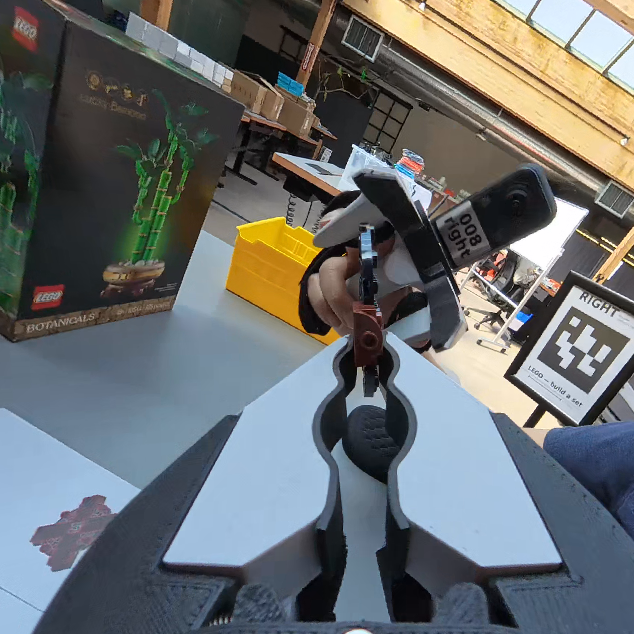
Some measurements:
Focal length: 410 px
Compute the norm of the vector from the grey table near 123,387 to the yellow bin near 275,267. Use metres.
approx. 0.307 metres
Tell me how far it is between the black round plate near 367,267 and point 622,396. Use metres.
approx. 3.033 metres
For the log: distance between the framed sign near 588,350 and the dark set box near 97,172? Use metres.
approx. 0.948 metres
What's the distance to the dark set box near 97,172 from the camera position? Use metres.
approx. 0.379 metres
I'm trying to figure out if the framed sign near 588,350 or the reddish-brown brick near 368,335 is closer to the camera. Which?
the reddish-brown brick
